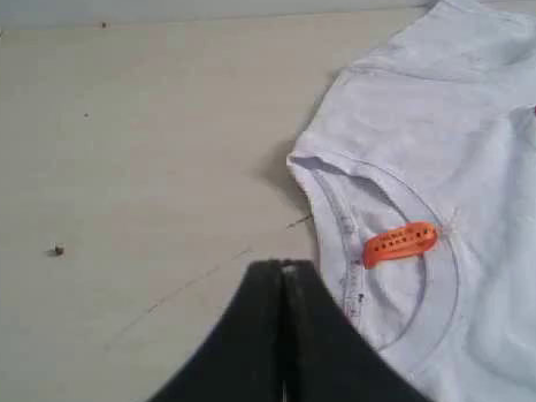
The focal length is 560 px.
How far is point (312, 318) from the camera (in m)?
0.090
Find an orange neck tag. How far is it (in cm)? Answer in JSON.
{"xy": [402, 243], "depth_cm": 35.1}
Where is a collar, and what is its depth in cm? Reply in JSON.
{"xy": [341, 234], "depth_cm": 37.4}
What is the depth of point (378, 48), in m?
0.590
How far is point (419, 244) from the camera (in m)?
0.353
